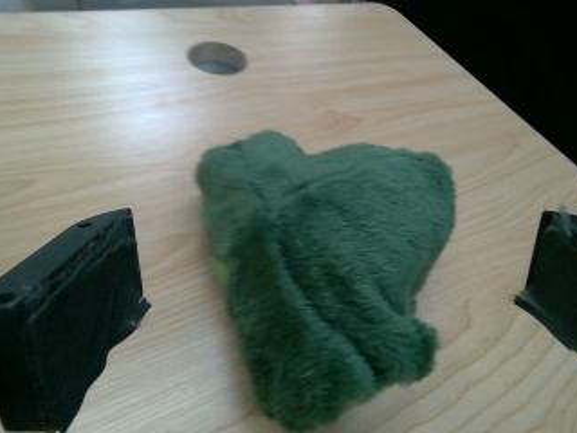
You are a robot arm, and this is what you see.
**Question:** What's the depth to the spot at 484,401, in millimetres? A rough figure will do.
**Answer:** 190 mm

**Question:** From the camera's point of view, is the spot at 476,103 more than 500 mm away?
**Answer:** no

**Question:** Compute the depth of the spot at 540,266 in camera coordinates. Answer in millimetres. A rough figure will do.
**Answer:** 84 mm

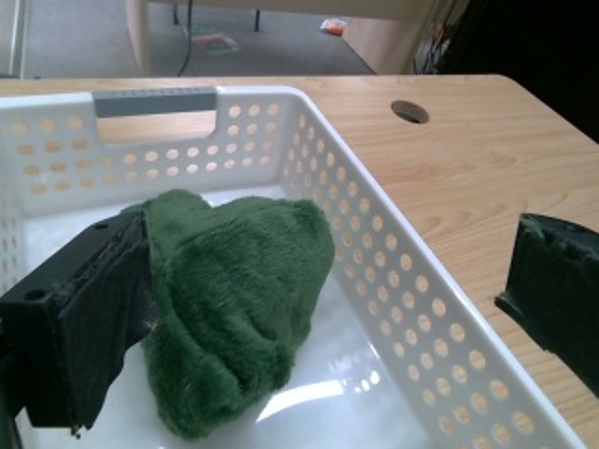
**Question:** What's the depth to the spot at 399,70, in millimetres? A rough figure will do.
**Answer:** 1909 mm

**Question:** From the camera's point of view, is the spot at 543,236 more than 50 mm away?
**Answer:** yes

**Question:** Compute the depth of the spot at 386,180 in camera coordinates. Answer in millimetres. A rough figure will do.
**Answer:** 390 mm

